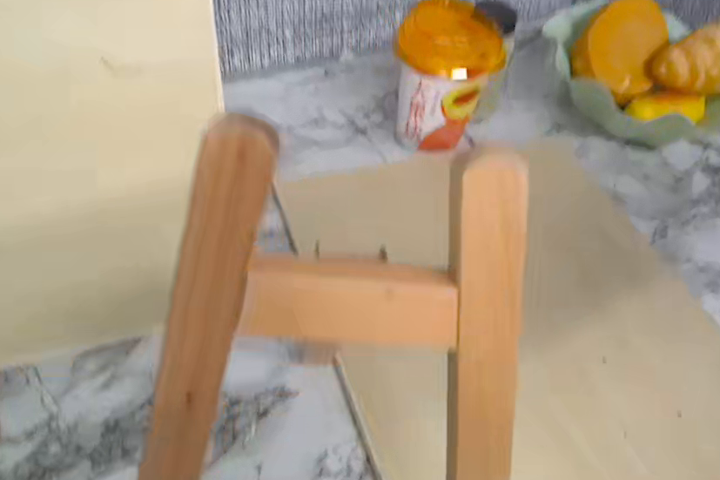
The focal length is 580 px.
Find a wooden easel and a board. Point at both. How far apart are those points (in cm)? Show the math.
Wooden easel: at (322, 301), depth ≈ 16.1 cm
Board: at (658, 443), depth ≈ 38.1 cm
Offset in the image plane ≈ 23.2 cm
Depth offset = 38.1 - 16.1 = 22.0 cm
Total distance = √(offset in the image plane² + depth offset²) = √(23.2² + 22.0²) = 32.0 cm
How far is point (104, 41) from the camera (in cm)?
28.1
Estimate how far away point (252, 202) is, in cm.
14.5
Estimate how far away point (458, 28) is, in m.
0.483
